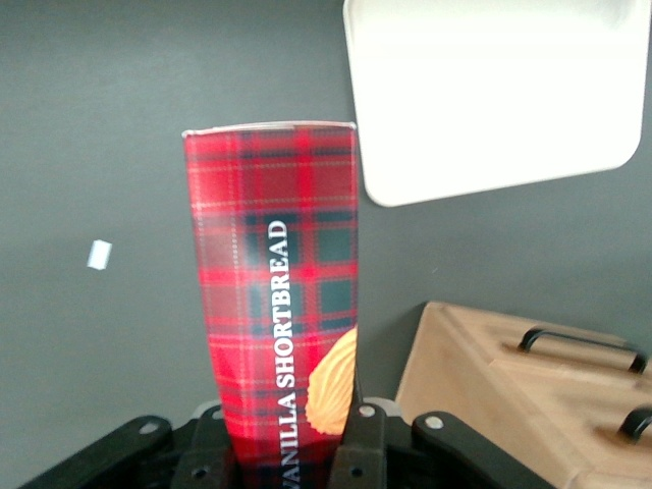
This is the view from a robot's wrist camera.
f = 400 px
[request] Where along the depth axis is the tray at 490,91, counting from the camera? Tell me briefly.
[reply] Maybe 49.3 cm.
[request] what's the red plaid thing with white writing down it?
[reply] a box of vanilla shortbread
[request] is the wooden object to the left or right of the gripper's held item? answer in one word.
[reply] right
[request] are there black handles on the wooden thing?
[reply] yes, there are
